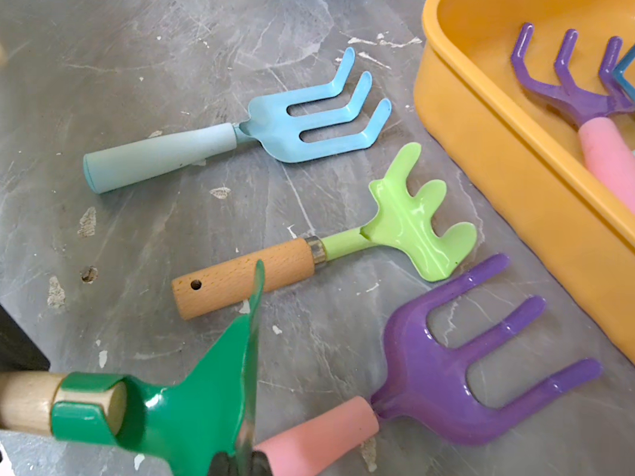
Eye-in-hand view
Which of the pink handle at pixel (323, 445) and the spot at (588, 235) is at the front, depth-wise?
pink handle at pixel (323, 445)
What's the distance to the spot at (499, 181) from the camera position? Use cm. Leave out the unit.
27.2
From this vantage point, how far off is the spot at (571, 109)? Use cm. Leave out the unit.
33.1
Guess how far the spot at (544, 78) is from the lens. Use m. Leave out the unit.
0.359
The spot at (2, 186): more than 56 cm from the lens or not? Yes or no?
No
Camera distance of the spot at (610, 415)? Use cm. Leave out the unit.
24.3
